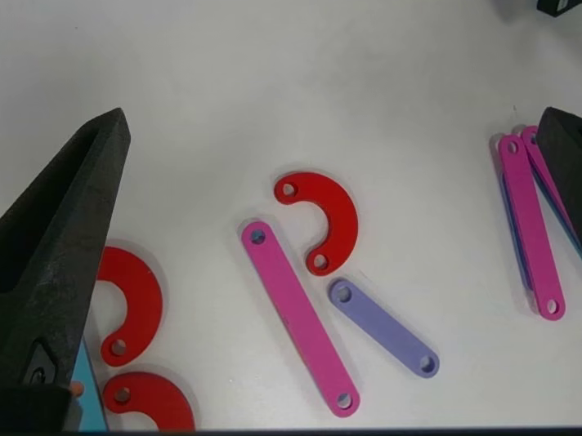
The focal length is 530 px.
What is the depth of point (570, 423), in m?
0.35
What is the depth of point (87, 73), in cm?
34.3
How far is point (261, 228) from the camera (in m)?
0.33
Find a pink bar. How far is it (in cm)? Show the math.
Position in the image: (320, 358)
Opposite edges: (250, 224), (350, 414)
Apparent size = √((350 − 250)² + (414 − 224)²) = 215 px
Physical size ≈ 13.1 cm
Depth = focal length × physical size / apparent size = 530 × 13.1 / 215 = 32.3 cm
